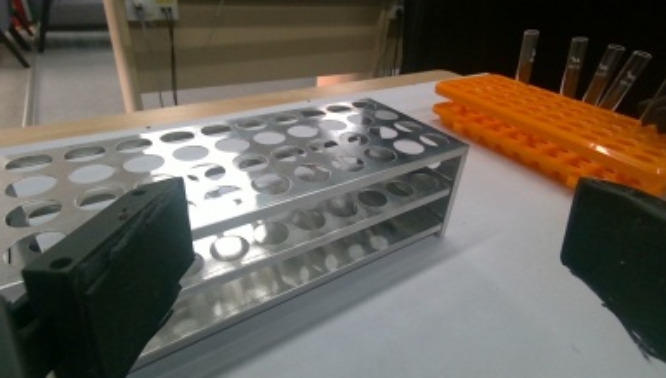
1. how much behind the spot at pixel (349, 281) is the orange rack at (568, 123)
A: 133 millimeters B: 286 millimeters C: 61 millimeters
A
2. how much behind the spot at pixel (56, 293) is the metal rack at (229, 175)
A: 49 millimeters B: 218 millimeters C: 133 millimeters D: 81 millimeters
C
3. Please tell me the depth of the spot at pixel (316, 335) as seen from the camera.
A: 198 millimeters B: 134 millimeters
A
